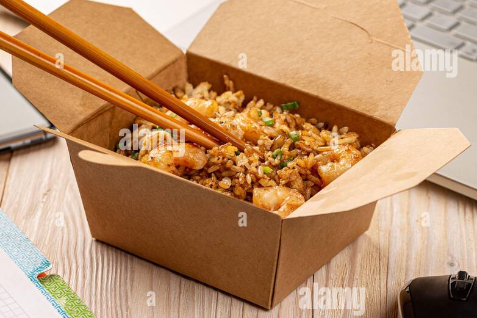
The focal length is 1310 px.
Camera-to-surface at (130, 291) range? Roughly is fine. 78 centimetres.
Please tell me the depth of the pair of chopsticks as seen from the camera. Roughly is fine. 75 centimetres.
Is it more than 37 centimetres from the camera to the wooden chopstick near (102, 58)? Yes.
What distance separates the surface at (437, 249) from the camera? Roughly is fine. 81 centimetres.
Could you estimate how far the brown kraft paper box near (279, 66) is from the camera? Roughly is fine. 83 centimetres.
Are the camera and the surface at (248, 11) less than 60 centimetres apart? No.
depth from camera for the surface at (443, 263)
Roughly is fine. 80 centimetres.
